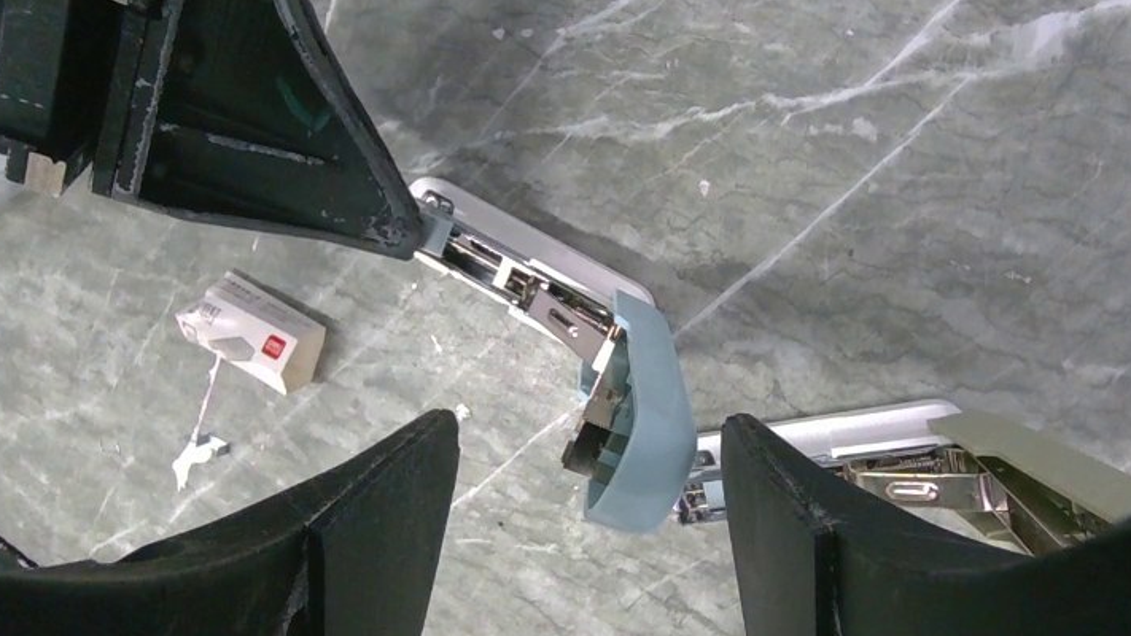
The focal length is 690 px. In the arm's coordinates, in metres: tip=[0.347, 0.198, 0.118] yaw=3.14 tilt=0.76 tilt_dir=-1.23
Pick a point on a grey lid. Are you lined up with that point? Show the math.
Grey lid: at (1061, 461)
Spot straight below the gripper: (691, 344)
Gap right in the picture ≈ 0.104 m
Gap up in the picture ≈ -0.013 m
Picture right, in the arm's axes = (cos(yaw), sin(yaw)) = (cos(3.14), sin(3.14)) = (-1.000, 0.002)
Picture up, in the arm's axes = (-sin(yaw), cos(yaw)) = (-0.002, -1.000)
Move = gap right × picture right + gap up × picture up = 0.104 × (-1.000, 0.002) + (-0.013) × (-0.002, -1.000) = (-0.104, 0.013) m
Goal = tip + move = (0.347, 0.198) + (-0.104, 0.013) = (0.243, 0.211) m
Length of the move = √((-0.104)² + 0.013²) = 0.105 m
Lined up (within 0.02 m)? 0.105 ≥ 0.02, so no
